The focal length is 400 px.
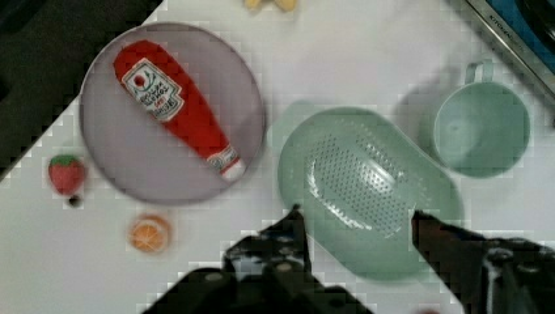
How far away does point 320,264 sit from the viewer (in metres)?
0.58

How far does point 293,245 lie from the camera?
12.5cm

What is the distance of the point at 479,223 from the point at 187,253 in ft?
1.38

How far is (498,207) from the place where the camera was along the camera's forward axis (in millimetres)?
581

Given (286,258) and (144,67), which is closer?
(286,258)

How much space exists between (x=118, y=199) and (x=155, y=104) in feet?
0.51

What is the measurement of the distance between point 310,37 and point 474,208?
340 mm

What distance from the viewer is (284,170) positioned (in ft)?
1.75

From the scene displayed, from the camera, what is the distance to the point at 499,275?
117 mm

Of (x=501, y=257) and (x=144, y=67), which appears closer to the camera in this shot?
(x=501, y=257)

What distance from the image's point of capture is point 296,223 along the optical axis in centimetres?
14.5

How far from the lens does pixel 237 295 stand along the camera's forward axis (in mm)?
105

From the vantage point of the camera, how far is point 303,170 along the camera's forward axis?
1.747ft

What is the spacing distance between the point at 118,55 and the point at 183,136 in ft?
0.44

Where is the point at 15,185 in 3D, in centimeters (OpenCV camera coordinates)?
(-37.9, 4.6, 57.0)

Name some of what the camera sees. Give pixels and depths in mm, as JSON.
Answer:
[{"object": "strainer", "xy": [367, 190], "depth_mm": 534}]

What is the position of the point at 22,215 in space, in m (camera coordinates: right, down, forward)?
(-0.367, 0.088, 0.570)
